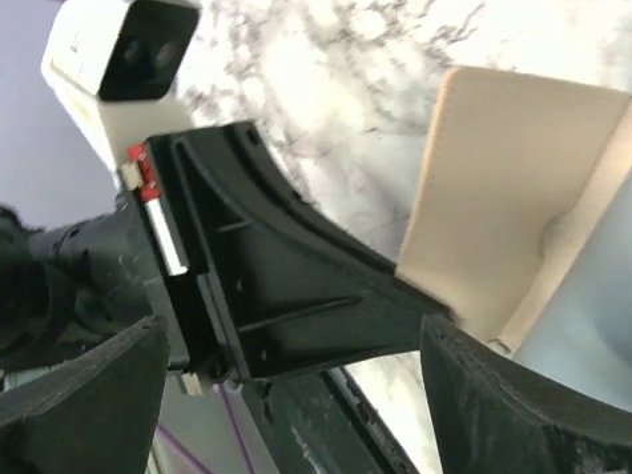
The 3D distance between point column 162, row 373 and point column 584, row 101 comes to 148 millimetres.
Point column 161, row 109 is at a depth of 212 millimetres.
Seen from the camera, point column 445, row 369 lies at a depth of 118 millimetres.
